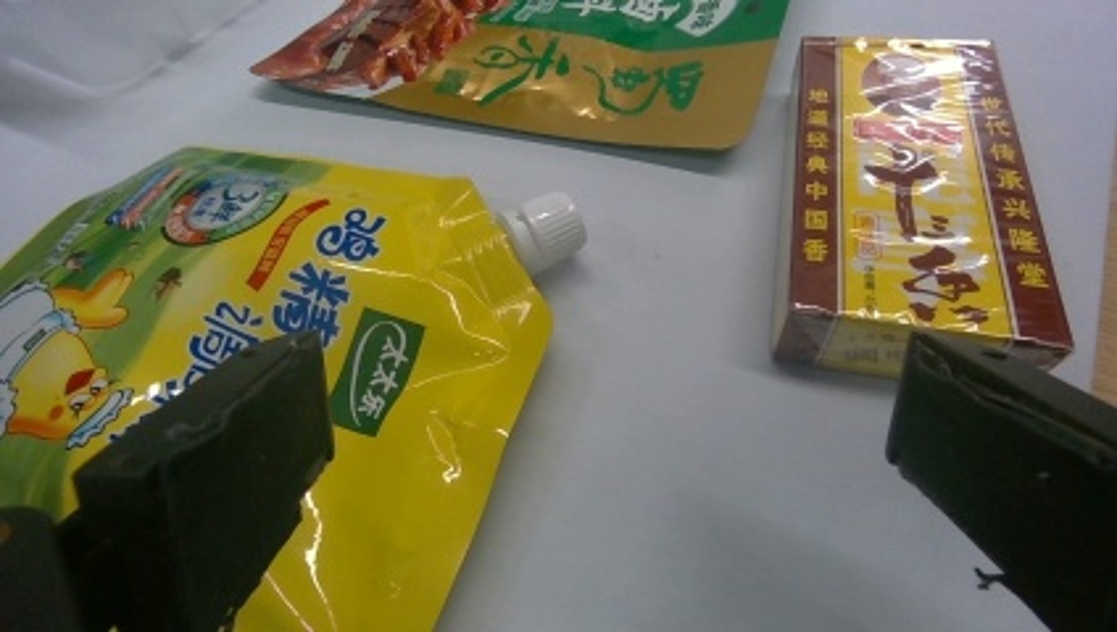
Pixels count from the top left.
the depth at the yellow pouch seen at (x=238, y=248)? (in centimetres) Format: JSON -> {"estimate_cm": 17.4}
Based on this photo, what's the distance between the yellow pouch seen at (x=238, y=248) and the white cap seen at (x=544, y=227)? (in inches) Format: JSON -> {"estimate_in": 3.7}
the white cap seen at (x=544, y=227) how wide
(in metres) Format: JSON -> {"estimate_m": 0.021}
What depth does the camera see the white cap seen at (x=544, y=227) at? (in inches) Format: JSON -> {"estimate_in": 6.6}
